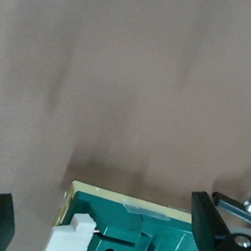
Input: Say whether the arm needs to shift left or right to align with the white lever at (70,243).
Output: Left
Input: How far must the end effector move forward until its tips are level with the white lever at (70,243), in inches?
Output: 0.8 inches
